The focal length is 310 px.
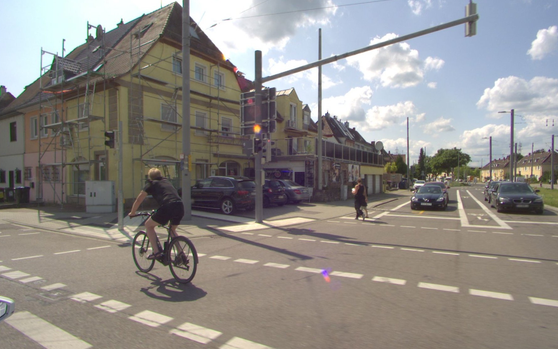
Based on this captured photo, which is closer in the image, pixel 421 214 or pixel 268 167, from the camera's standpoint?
pixel 421 214

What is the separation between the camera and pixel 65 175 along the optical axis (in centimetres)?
1883

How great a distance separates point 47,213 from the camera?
1391 centimetres

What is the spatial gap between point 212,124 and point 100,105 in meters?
6.33

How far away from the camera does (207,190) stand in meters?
14.2

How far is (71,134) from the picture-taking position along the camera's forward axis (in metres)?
18.6

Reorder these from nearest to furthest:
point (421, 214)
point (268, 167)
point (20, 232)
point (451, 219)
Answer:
point (20, 232), point (451, 219), point (421, 214), point (268, 167)

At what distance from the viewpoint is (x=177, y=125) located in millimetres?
17641

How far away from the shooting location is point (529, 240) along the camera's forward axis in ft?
26.6

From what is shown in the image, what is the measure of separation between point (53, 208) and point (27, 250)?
33.0ft

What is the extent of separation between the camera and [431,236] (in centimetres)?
883

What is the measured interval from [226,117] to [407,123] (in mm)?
41925

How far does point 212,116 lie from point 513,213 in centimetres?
1778

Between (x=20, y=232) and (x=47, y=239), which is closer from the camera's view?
(x=47, y=239)

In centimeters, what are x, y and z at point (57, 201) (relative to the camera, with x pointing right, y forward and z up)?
(-1309, 1846, -156)

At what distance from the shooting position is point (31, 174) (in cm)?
2184

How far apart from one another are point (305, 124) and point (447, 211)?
1532 cm

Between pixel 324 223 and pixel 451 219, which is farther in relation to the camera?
pixel 451 219

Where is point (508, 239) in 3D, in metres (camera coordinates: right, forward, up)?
(6.27, 8.20, -1.72)

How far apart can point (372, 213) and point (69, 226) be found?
1278cm

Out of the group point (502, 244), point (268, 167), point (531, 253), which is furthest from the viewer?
point (268, 167)

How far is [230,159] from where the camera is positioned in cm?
2163

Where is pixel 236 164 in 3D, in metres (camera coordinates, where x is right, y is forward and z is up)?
(-3.78, 27.62, 0.81)
